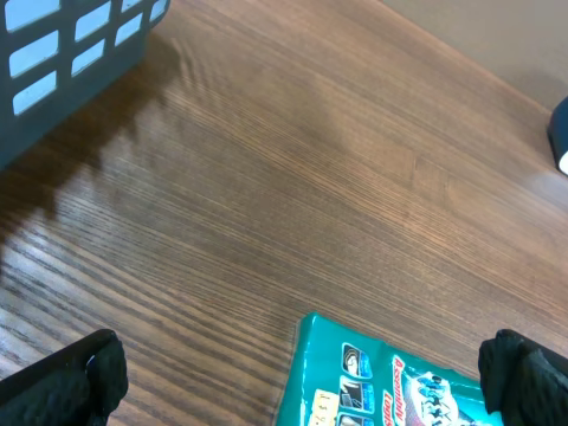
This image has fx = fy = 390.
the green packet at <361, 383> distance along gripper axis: 7cm
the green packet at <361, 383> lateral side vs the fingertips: Right
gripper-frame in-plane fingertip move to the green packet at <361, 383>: Right: 3cm, down: 9cm
